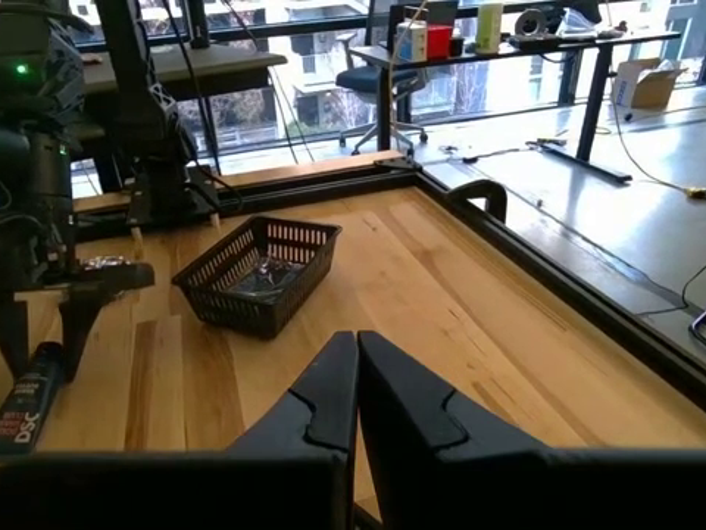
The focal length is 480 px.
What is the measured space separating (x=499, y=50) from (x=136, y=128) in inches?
85.37

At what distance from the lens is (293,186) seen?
0.742 m

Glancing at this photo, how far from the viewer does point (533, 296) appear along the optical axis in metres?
0.485

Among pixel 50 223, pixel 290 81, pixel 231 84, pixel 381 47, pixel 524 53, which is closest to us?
pixel 50 223

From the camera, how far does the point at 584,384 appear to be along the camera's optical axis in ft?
1.252

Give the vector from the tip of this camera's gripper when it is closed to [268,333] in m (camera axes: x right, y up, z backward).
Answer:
(-0.079, -0.043, -0.318)

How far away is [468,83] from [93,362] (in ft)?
12.465

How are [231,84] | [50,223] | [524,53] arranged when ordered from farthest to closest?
[524,53], [231,84], [50,223]

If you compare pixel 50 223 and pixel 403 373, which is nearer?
pixel 403 373

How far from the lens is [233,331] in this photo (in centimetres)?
44.5

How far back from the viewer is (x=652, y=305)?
184.8 cm

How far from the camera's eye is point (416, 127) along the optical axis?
3.629 metres

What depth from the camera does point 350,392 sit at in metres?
0.074

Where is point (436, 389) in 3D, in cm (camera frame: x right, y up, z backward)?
(1.3, -1.9, -7.5)

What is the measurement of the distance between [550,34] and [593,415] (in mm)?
2745

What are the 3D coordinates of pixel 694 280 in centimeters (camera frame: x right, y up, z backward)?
(135.0, -6.1, -198.3)

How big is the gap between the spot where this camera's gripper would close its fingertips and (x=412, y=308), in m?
0.367

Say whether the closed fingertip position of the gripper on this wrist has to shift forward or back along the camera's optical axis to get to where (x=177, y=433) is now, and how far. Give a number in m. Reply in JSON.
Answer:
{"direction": "forward", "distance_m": 0.233}

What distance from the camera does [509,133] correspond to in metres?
3.692

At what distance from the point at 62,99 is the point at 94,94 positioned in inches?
24.81

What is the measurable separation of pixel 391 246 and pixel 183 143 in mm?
305

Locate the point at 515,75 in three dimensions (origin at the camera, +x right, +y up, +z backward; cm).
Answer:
(125.9, 147.7, -381.5)

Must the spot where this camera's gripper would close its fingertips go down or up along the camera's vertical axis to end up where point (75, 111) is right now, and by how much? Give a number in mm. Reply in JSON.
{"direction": "up", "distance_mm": 149}

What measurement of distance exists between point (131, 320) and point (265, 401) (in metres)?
0.188

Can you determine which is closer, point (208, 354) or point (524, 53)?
point (208, 354)

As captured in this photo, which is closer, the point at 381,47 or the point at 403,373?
the point at 403,373

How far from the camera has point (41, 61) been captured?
0.353m
